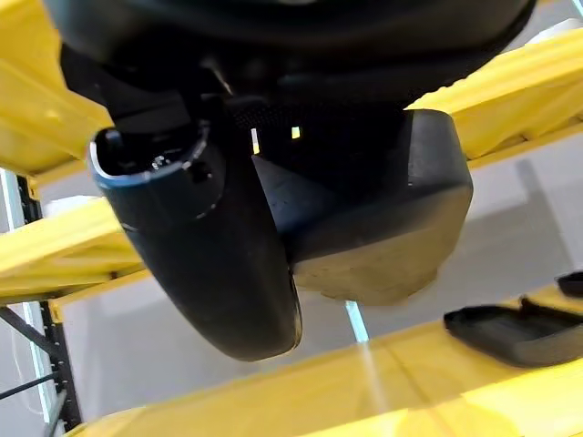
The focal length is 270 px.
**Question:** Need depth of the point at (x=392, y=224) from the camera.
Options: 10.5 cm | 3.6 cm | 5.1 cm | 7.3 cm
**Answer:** 7.3 cm

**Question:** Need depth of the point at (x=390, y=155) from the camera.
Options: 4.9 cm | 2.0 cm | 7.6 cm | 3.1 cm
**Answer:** 7.6 cm

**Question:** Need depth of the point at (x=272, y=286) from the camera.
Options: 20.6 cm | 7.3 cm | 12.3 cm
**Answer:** 7.3 cm

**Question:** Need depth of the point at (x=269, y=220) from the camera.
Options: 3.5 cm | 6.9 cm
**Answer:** 6.9 cm

